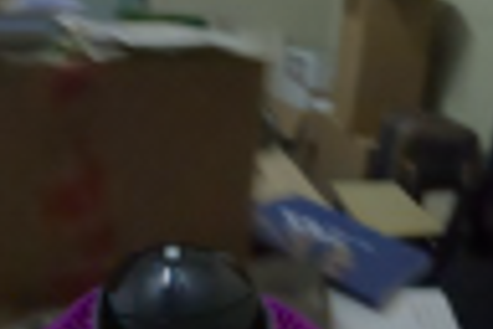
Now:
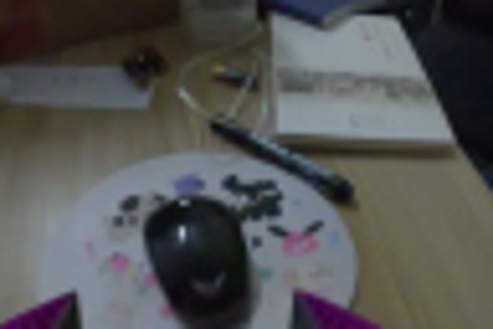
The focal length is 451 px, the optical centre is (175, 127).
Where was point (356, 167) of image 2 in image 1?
out of view
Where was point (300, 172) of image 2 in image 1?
out of view
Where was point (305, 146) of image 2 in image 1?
out of view
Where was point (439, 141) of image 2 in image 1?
out of view
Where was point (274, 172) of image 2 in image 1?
out of view
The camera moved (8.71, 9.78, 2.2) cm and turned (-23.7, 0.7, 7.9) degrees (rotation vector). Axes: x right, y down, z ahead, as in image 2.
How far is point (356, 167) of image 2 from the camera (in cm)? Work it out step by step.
In image 1: out of view, so can't triangulate
Depth ≈ 37.2 cm
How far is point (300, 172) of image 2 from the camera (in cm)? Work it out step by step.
In image 1: out of view, so can't triangulate
Depth ≈ 36.0 cm
